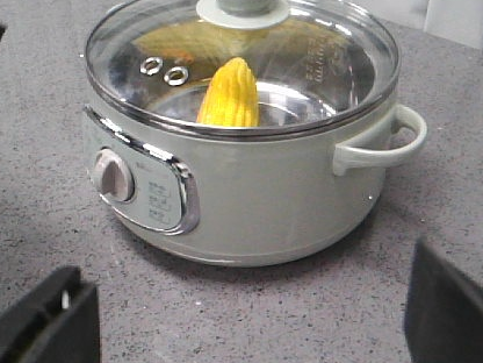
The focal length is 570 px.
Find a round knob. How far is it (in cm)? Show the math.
Position in the image: (110, 173)
Endpoints: (100, 153), (123, 201)
Size in pixels = √((123 − 100)² + (201 − 153)²) = 53 px
True size ≈ 3.7 cm
Depth = focal length × true size ÷ size in pixels = 570 × 3.7 ÷ 53 = 39.8 cm
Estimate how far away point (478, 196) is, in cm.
51.0
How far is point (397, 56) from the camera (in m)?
0.417
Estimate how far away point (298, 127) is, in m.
0.350
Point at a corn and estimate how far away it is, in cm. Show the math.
Position in the image: (230, 101)
Endpoints: (207, 91), (257, 91)
Size in pixels = 257 − 207 = 50 px
True size ≈ 4.3 cm
Depth = focal length × true size ÷ size in pixels = 570 × 4.3 ÷ 50 = 49.0 cm
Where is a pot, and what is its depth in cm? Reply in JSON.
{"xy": [260, 194], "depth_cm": 36.9}
